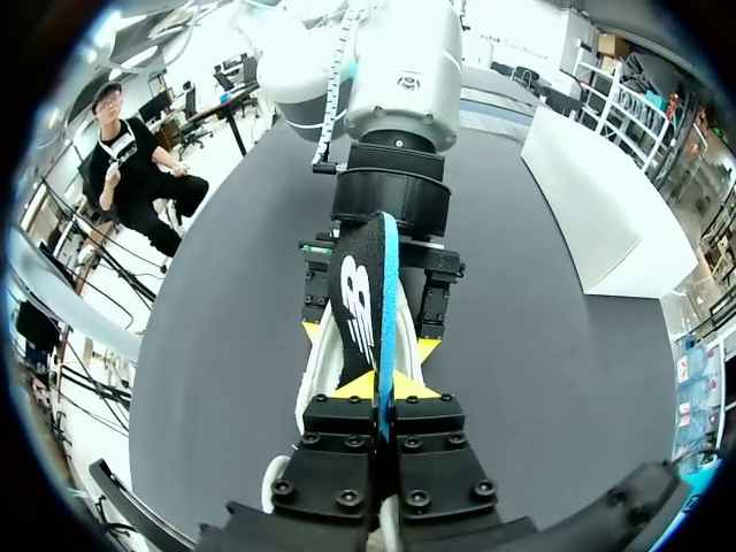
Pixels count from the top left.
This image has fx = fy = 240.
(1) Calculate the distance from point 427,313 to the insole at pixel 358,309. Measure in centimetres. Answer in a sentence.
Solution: The real-world distance between point 427,313 and the insole at pixel 358,309 is approximately 9.6 cm.
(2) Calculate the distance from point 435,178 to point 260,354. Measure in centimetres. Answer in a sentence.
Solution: The real-world distance between point 435,178 and point 260,354 is approximately 24.4 cm.
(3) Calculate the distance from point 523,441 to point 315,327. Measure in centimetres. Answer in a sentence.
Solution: The real-world distance between point 523,441 and point 315,327 is approximately 24.3 cm.
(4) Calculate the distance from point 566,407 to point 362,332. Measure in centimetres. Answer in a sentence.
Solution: The real-world distance between point 566,407 and point 362,332 is approximately 26.7 cm.
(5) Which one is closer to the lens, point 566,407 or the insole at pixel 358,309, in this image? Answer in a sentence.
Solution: Measured from the camera, the closer of point 566,407 and the insole at pixel 358,309 is the insole at pixel 358,309.
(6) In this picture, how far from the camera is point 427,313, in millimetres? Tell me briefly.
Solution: The distance between the lens and point 427,313 is 198 mm.
